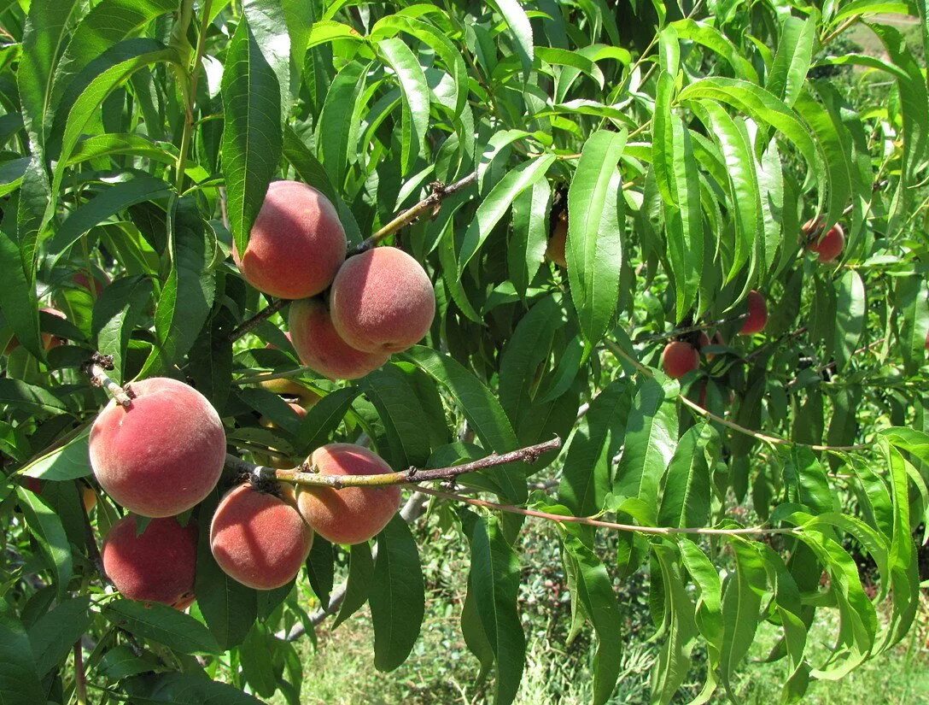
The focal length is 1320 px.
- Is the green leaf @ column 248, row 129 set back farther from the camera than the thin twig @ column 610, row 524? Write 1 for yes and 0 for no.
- 0
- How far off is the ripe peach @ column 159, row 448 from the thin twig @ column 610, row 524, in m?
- approximately 0.285 meters
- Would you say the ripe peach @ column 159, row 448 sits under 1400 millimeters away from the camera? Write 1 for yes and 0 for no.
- 1
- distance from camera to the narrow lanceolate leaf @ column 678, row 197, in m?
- approximately 0.804 meters
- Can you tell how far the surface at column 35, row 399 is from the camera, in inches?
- approximately 32.9 inches
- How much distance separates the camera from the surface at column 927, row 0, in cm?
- approximately 85.7 centimeters
